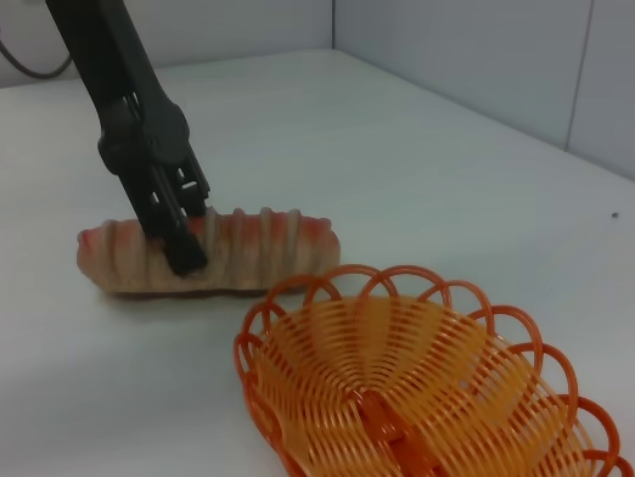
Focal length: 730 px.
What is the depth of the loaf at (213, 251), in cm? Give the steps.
Physical span ~ 14.4 cm
Edges: (76, 257), (339, 246)
Apparent span = sqrt((339 - 76)**2 + (257 - 246)**2) = 263 px
Distance = focal length * physical span / apparent span = 730 * 14.4 / 263 = 40.0 cm
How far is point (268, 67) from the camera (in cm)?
86.7
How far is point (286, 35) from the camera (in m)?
0.909
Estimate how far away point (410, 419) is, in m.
0.310
